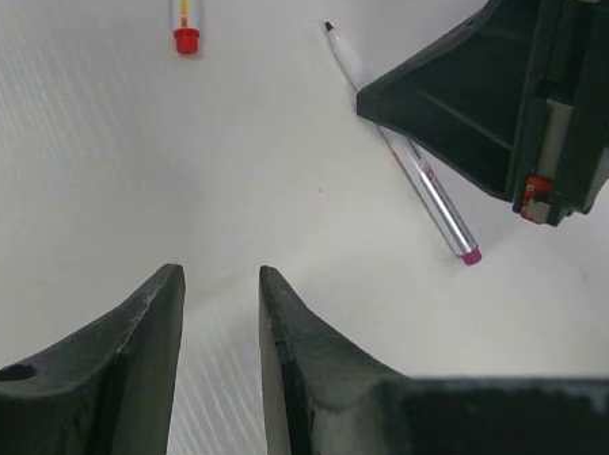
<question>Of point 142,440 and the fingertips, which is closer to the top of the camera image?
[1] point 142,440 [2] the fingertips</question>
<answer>[2]</answer>
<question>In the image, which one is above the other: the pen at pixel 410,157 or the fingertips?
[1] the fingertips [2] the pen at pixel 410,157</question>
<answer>[2]</answer>
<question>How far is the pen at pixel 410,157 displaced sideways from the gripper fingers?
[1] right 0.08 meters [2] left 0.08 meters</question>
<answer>[1]</answer>
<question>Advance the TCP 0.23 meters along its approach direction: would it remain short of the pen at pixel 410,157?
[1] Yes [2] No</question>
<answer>[2]</answer>
